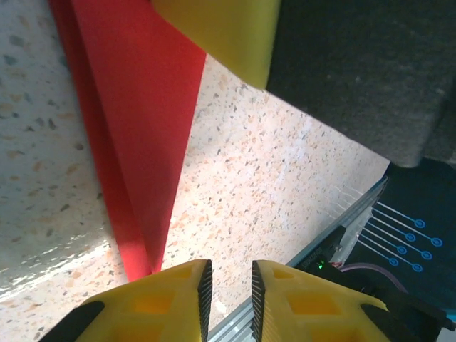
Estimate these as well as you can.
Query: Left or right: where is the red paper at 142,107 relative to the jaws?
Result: left
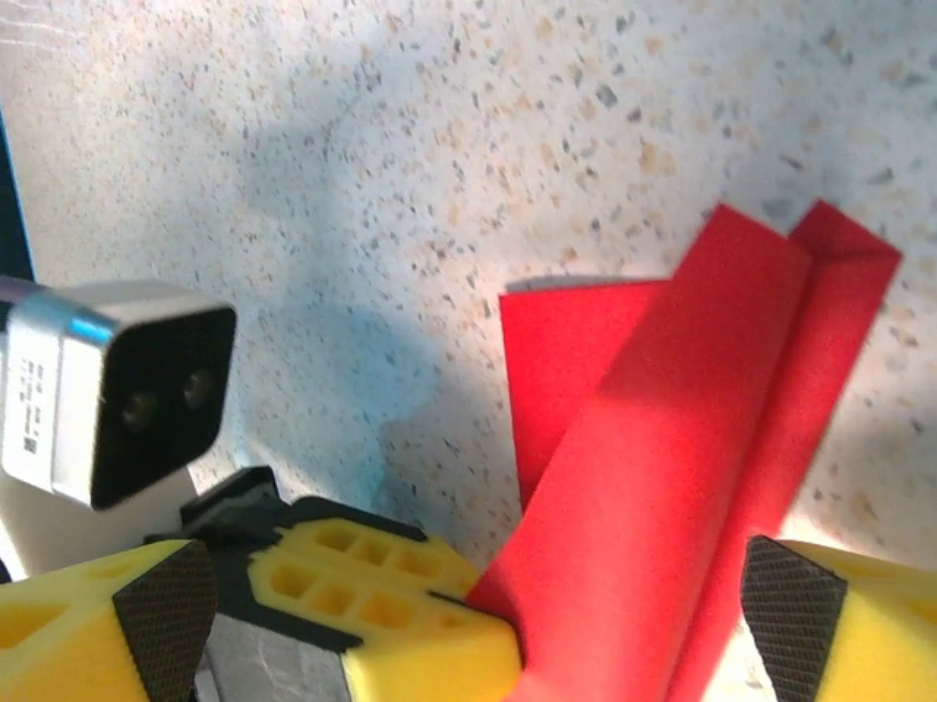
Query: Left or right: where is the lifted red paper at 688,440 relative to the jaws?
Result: right
